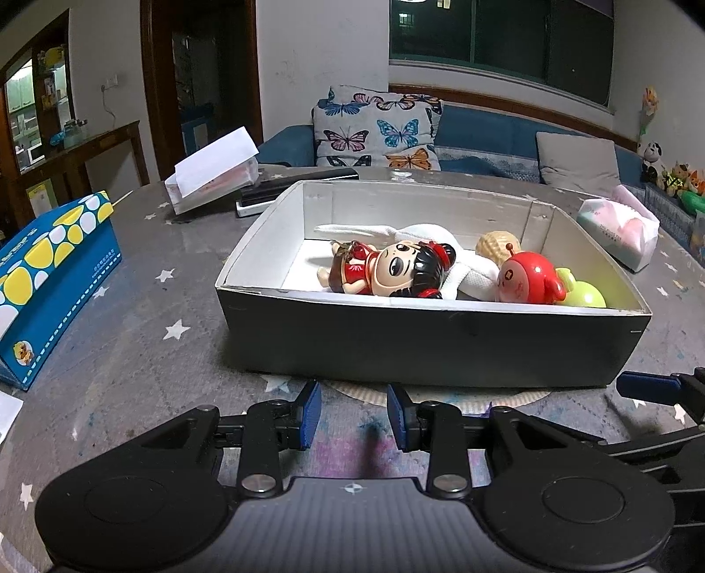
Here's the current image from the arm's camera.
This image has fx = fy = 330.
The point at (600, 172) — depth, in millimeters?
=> 1461 mm
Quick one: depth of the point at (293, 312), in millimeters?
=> 172 mm
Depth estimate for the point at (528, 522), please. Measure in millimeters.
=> 45 mm
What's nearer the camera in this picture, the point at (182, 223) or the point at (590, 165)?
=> the point at (182, 223)
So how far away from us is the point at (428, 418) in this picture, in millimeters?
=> 105 mm
